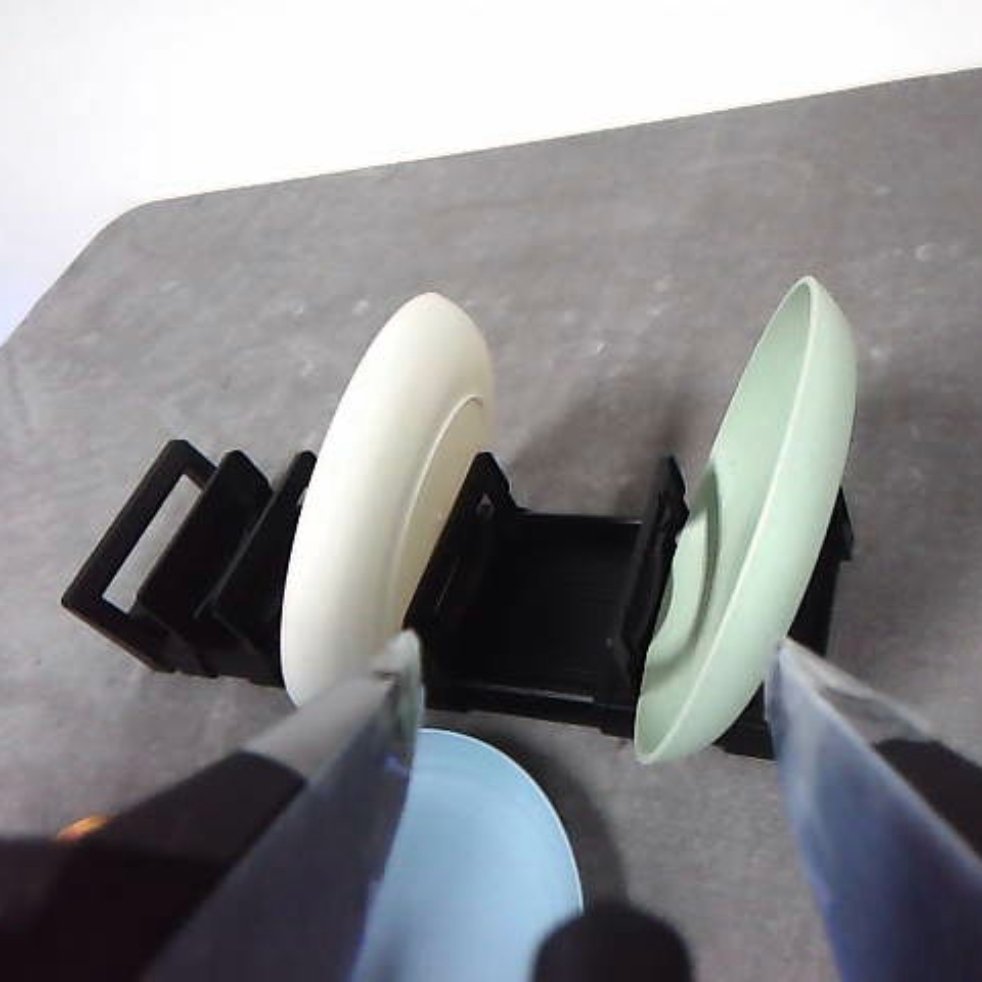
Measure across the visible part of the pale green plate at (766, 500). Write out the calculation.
Actual size ≈ 16.6 cm
Edges: (679, 756), (831, 299)
Size in the image = √((831 - 679)² + (756 - 299)²) = 482 px
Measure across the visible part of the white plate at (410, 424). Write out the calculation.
Actual size ≈ 17.4 cm
Edges: (286, 690), (465, 315)
Size in the image = √((465 - 286)² + (690 - 315)²) = 416 px
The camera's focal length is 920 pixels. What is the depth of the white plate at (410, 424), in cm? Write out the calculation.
Distance = focal length · actual size / size in the image = 920 · 17.4 / 416 = 38.5 cm
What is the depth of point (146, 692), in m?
0.551
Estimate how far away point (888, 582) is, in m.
0.434
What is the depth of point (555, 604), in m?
0.488
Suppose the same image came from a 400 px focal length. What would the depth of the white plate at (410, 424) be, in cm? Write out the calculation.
Distance = focal length · actual size / size in the image = 400 · 17.4 / 416 = 16.7 cm
